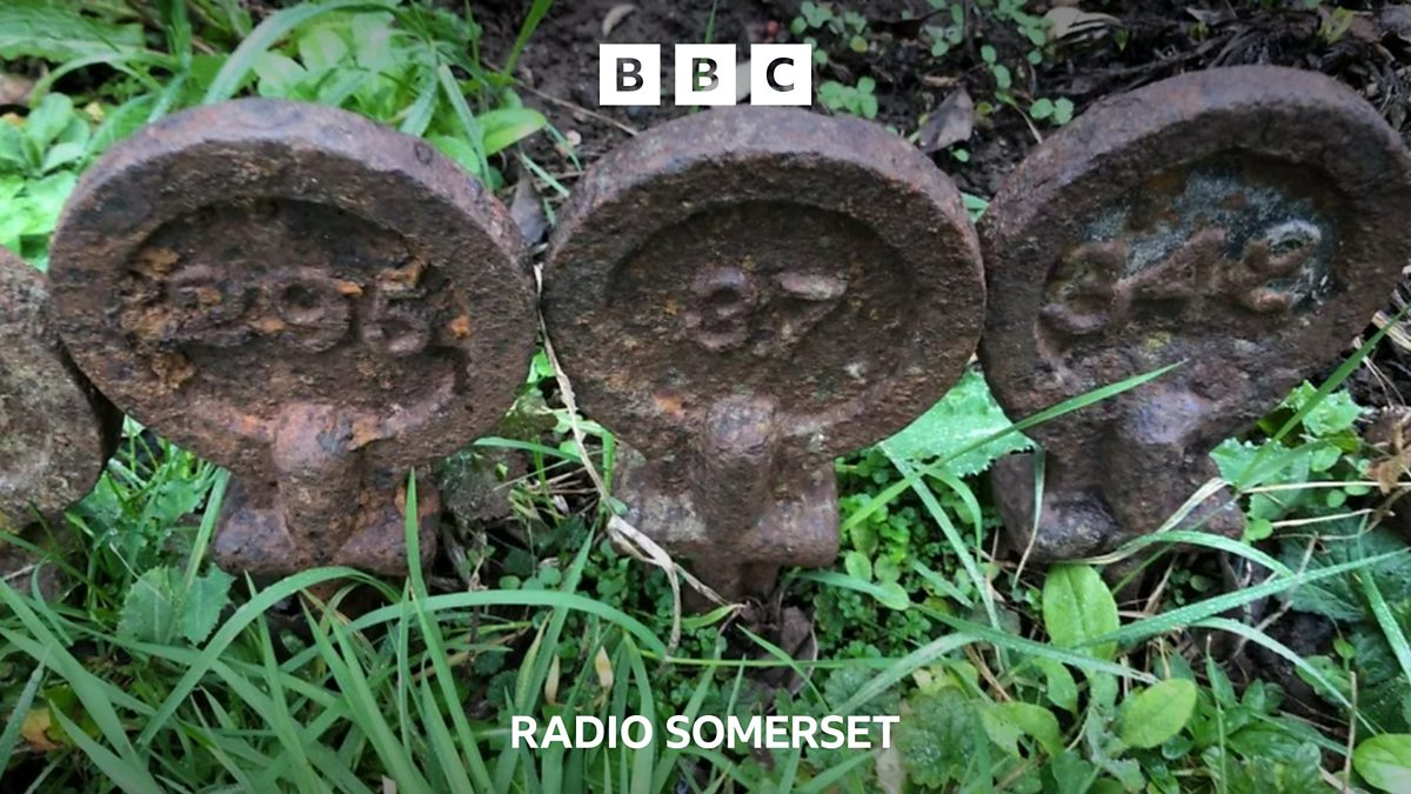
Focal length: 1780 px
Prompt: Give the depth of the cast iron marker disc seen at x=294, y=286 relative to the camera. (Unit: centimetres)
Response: 51.4cm

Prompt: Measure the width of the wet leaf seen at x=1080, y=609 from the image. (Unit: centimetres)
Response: 2.5cm

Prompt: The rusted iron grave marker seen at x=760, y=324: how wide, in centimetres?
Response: 13.4cm

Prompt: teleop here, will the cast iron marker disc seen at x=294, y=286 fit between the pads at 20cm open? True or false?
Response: True

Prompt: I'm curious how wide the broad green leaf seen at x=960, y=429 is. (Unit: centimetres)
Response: 3.2cm

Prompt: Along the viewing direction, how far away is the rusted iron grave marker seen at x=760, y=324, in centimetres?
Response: 53.5cm

